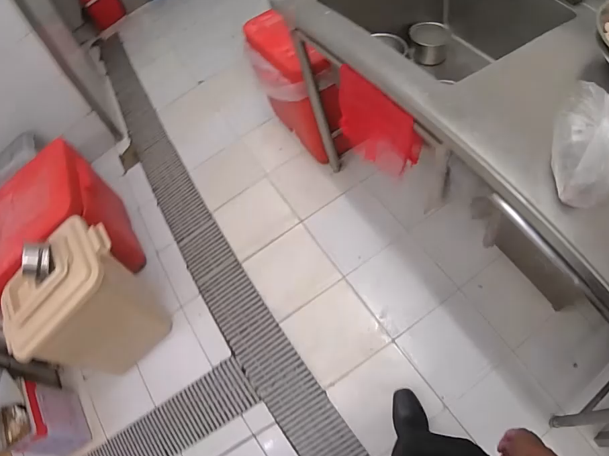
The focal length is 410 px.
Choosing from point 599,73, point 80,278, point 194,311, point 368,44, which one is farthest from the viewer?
point 194,311

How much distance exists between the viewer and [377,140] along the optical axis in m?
0.993

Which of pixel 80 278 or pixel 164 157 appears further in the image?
pixel 164 157

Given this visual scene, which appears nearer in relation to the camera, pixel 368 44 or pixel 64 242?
pixel 368 44

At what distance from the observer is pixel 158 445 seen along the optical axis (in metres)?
1.307

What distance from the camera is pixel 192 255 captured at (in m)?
1.650

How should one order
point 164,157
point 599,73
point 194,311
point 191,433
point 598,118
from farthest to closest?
point 164,157
point 194,311
point 191,433
point 599,73
point 598,118

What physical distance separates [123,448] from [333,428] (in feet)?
2.742

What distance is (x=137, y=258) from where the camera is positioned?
154.3cm

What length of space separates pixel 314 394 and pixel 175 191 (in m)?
1.096

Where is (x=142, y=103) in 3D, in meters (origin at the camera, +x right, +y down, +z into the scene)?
(-0.951, -0.721, 2.184)

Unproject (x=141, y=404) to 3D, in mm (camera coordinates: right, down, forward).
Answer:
(-649, 669, 1402)

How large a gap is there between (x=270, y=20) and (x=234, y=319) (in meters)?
1.132

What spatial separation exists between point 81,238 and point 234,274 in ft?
2.101

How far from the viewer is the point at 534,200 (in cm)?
58.9

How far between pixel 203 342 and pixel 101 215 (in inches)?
23.96

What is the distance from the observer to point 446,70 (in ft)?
4.022

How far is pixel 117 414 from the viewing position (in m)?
1.397

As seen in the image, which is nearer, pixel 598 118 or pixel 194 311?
pixel 598 118

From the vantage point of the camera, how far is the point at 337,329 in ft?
4.536

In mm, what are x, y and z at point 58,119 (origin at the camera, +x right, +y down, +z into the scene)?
(-1172, -513, 1648)

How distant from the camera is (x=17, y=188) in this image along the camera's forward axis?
4.493 ft

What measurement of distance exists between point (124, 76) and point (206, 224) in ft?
4.581
